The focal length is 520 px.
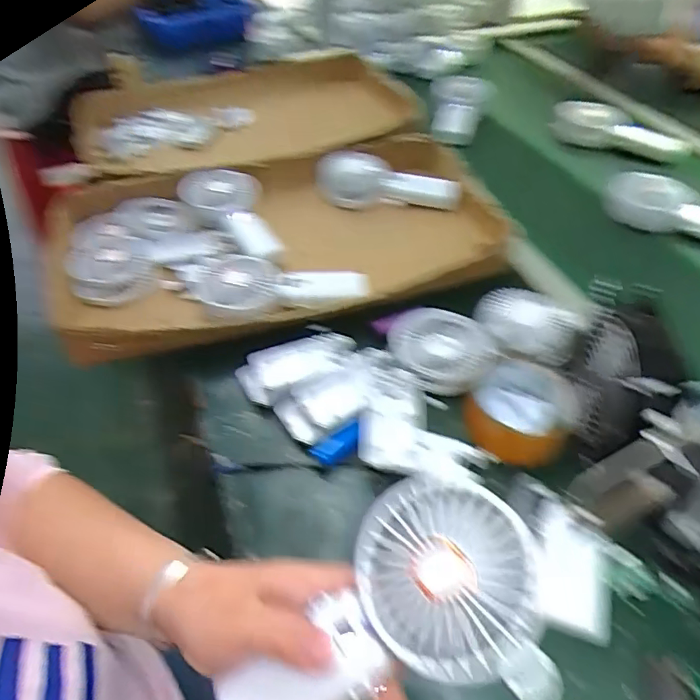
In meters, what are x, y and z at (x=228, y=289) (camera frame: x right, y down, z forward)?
(-0.132, -0.065, 0.564)

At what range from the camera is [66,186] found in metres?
1.631

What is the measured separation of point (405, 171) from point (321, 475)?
1.553 feet

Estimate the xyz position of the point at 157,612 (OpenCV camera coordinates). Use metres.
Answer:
(-0.113, 0.154, 0.306)

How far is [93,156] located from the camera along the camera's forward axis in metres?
0.811

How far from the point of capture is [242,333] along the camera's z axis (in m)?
0.537

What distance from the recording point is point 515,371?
49.2cm

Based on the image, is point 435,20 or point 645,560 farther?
point 435,20

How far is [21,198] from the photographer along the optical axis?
155.8 centimetres

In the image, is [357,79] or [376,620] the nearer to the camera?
[376,620]

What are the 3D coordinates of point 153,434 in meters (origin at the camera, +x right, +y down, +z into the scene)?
(-0.569, 0.244, 1.507)

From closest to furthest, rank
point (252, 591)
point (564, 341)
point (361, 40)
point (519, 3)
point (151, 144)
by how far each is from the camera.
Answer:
point (252, 591), point (564, 341), point (151, 144), point (361, 40), point (519, 3)

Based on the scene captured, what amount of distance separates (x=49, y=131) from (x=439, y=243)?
1.156m

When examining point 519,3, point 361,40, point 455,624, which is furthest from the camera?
point 519,3

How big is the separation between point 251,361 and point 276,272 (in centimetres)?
11.9

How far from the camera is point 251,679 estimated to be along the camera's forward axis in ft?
0.881

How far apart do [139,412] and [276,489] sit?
1185mm

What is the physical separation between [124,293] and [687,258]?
72.3cm

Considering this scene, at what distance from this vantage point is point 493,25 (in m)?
1.180

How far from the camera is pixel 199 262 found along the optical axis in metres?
0.634

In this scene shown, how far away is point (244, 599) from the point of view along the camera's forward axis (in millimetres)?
277

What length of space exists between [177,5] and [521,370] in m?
1.299

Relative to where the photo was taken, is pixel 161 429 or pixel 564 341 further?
pixel 161 429
